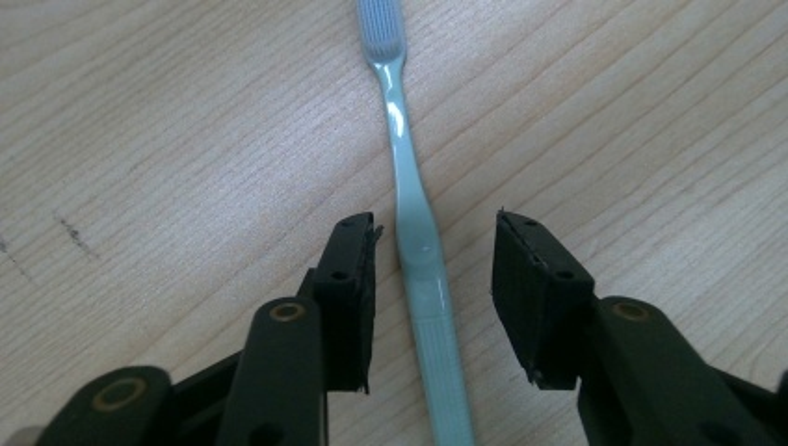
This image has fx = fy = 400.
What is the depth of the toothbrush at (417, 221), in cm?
12.2
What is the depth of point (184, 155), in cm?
12.1
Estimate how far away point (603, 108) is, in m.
0.118
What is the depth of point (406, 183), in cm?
12.0
